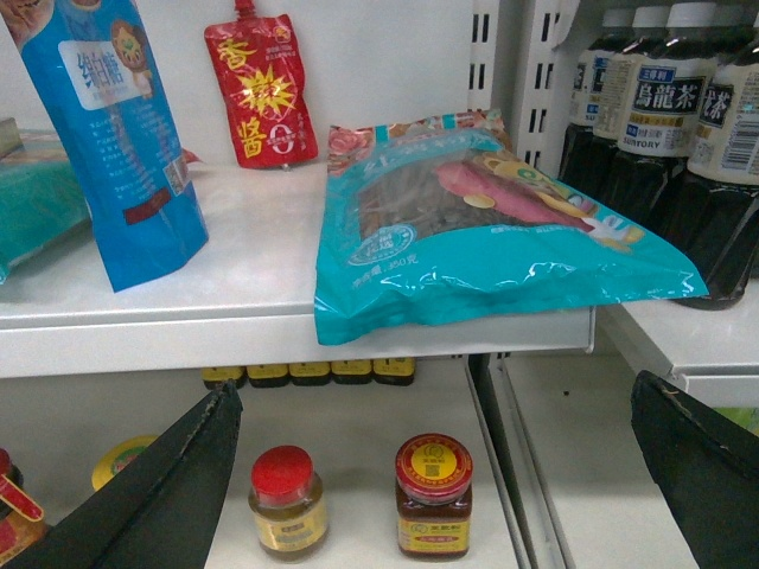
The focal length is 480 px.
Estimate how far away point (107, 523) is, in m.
0.064
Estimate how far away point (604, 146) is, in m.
0.469
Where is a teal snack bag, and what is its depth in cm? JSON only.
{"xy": [474, 227], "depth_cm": 28.0}
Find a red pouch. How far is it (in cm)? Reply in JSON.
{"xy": [259, 95], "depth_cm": 52.3}
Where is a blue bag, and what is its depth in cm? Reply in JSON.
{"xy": [114, 132], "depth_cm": 27.0}
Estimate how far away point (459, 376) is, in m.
0.726
